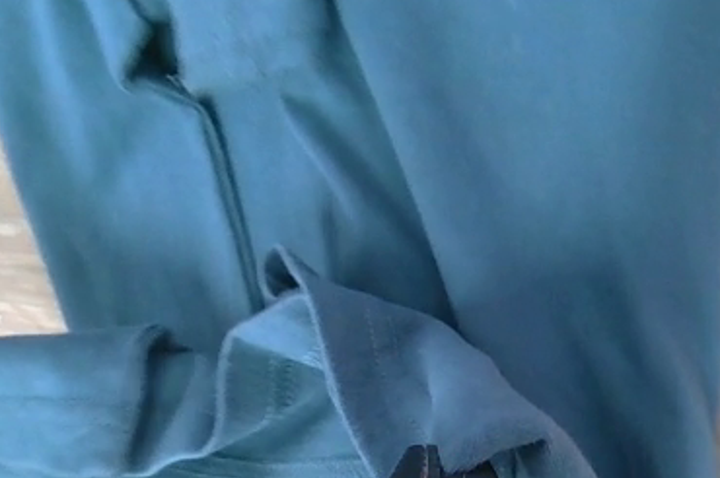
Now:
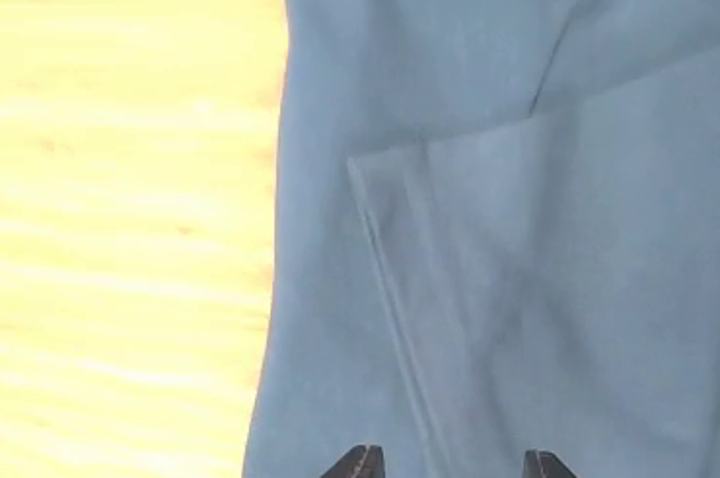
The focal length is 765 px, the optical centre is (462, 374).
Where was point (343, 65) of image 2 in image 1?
out of view
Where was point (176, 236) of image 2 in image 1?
out of view
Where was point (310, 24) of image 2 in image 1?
out of view
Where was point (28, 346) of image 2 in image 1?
out of view
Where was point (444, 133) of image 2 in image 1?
out of view
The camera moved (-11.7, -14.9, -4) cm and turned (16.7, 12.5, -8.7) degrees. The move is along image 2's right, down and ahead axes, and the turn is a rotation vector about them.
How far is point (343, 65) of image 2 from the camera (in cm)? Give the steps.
Same point in image 1: out of view, so can't triangulate
Estimated depth: about 25.8 cm
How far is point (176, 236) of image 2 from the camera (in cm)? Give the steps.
Same point in image 1: out of view, so can't triangulate
Estimated depth: about 28.3 cm
